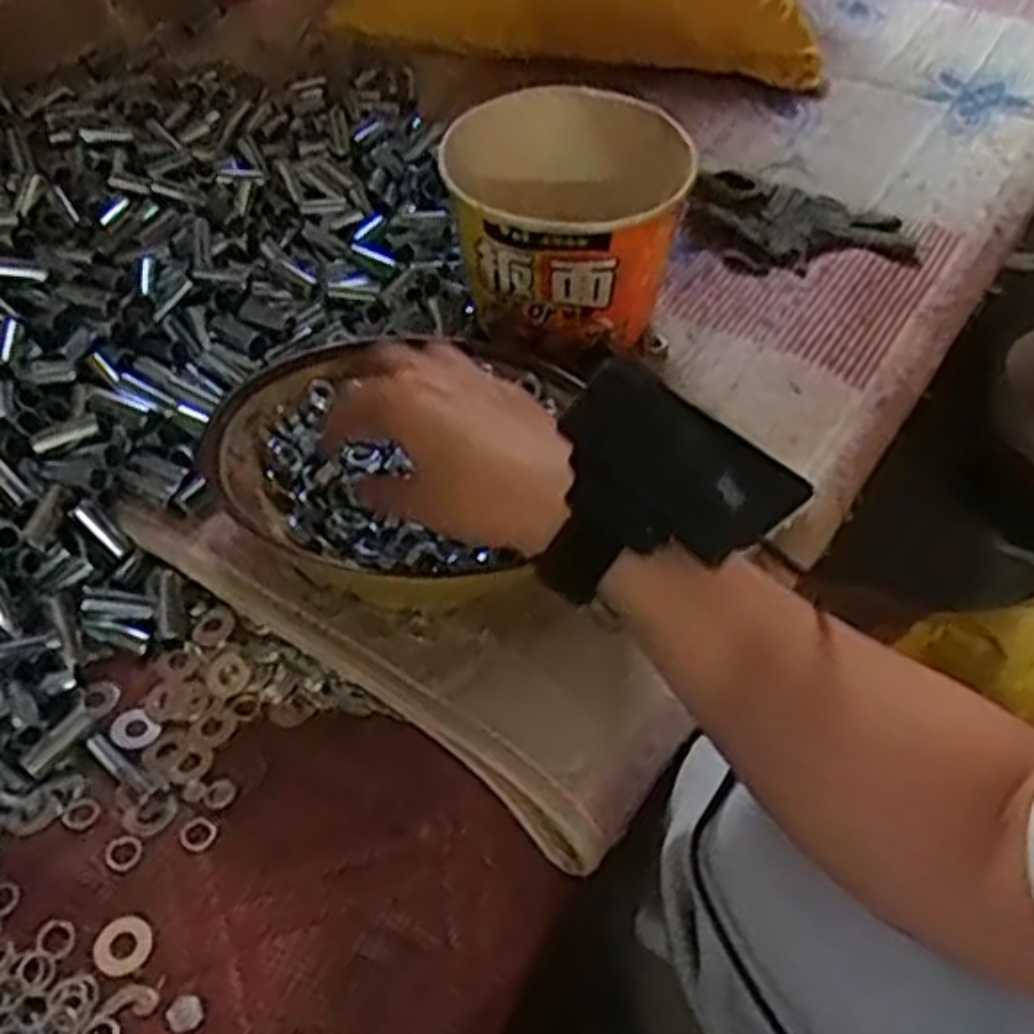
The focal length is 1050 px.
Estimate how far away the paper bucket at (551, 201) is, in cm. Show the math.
Edge pixels: (566, 85), (566, 347)
Real span ~ 15.8 cm
Apparent span = 347 - 85 = 262 px
Depth = focal length * real span / apparent span = 1050 * 15.8 / 262 = 63.3 cm
